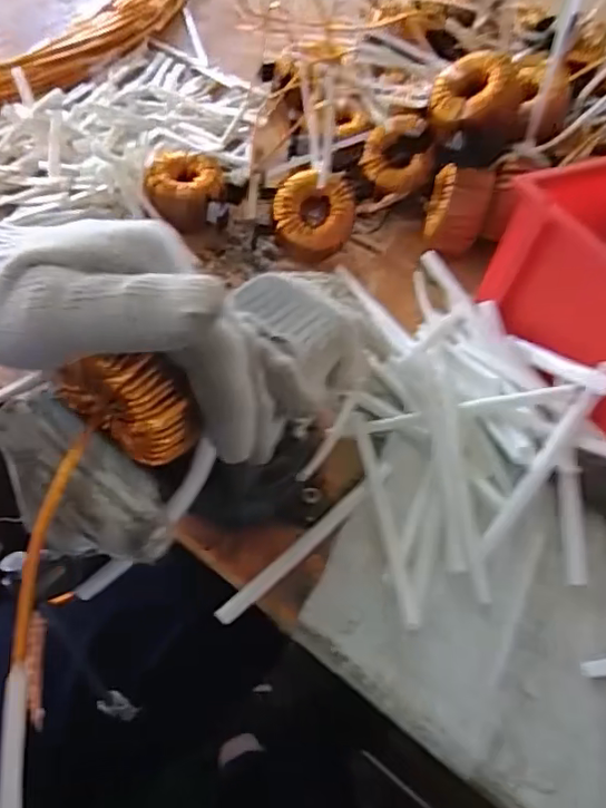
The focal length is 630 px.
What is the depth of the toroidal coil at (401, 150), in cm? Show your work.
Endpoints: (396, 114), (396, 198)
Actual span ≈ 7.8 cm
Span in the image = 198 − 114 = 84 px
Depth = focal length × actual span ÷ span in the image = 630 × 7.8 ÷ 84 = 58.5 cm
